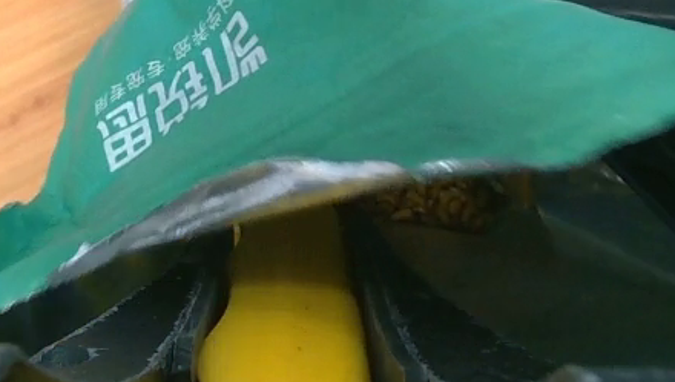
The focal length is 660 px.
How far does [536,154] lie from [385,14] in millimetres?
34

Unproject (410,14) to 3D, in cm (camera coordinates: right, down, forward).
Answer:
(1.0, -2.6, 9.5)

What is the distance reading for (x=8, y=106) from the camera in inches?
14.62

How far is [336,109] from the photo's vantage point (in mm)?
92

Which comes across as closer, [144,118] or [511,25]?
[511,25]

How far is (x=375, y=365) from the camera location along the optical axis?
0.241 feet

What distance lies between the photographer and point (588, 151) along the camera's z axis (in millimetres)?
75

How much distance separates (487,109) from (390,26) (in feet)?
0.071

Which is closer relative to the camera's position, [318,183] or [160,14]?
[318,183]

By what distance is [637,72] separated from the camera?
0.079 meters

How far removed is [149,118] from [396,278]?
5.2 centimetres

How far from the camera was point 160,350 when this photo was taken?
7.7cm

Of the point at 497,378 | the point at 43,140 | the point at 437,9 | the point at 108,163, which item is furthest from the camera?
the point at 43,140

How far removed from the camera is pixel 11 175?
36.6 cm

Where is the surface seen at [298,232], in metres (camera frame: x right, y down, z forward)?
(-0.008, 0.008, 0.126)

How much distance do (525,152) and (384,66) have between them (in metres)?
0.025

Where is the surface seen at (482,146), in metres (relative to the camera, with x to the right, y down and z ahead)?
(0.017, -0.005, 0.080)

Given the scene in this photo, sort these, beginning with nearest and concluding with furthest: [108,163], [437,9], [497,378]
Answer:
[497,378] → [437,9] → [108,163]

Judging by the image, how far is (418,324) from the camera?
87 millimetres

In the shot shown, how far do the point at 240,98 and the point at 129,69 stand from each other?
3.4 cm

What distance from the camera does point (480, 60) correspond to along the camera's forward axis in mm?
87

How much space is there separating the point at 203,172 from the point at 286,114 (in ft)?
0.048

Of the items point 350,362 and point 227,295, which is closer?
point 350,362
